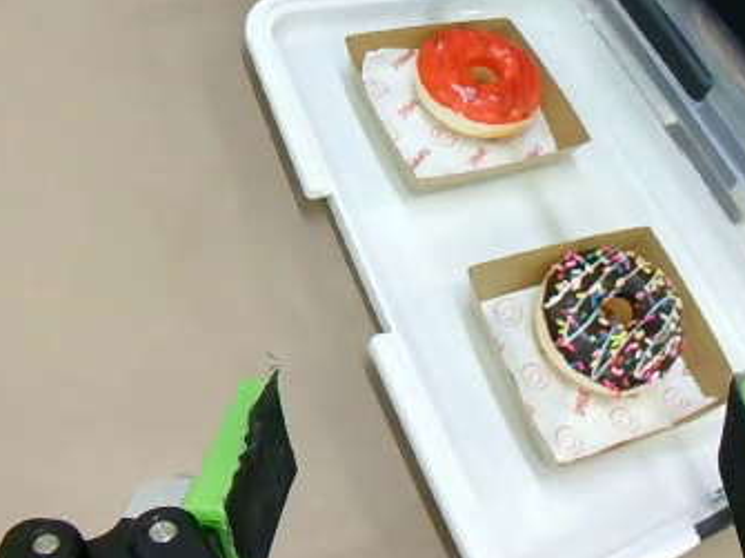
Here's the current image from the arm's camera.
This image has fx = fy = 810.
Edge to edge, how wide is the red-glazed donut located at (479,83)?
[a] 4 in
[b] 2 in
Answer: [a]
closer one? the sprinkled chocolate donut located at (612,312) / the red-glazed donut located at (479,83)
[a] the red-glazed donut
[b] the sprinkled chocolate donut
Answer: [b]
